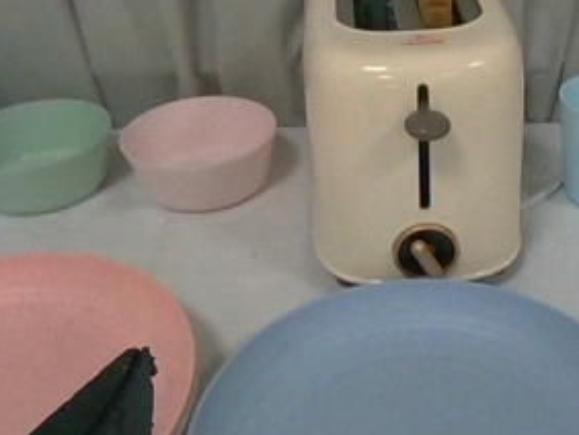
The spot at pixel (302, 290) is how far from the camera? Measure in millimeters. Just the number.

532

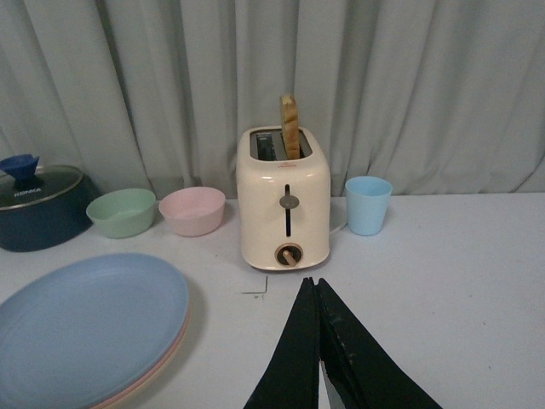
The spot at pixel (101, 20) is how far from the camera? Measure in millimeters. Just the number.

521

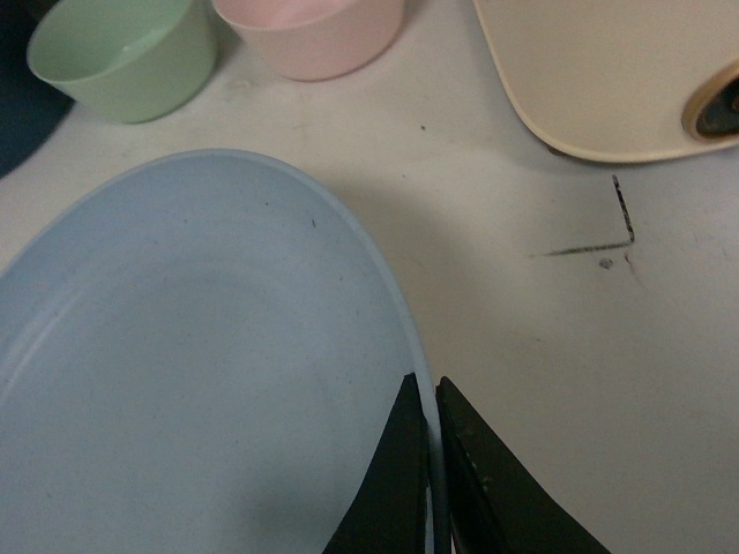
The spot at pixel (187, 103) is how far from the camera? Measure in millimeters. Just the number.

294

